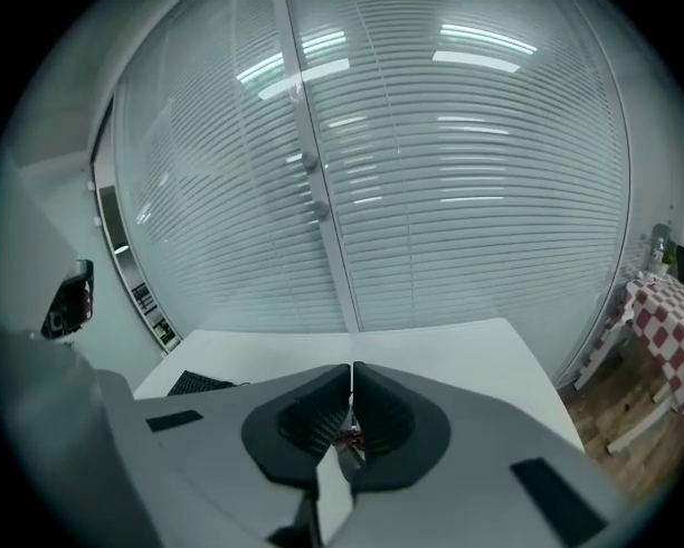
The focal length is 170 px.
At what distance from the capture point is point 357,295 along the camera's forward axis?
1.482ft

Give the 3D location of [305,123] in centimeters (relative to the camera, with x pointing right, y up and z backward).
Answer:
(-8.4, 33.7, -30.3)

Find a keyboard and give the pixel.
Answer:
[198,384]

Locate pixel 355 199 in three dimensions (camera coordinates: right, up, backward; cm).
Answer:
(3.0, 16.7, -35.9)

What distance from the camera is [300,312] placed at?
527 millimetres

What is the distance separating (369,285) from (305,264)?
7.14 inches

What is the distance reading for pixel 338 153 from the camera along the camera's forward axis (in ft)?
1.06

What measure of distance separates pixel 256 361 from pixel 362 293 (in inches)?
14.20

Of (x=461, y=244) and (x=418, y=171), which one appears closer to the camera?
(x=418, y=171)

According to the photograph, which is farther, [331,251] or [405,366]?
[331,251]

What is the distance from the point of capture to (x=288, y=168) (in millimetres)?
355

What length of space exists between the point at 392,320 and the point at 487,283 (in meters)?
0.29

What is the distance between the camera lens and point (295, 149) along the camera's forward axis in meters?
0.34

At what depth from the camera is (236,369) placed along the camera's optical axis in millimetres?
403

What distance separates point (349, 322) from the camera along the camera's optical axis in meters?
0.47

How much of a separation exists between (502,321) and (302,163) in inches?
26.15

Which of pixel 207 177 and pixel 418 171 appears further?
pixel 207 177

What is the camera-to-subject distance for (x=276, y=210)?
1.328 feet
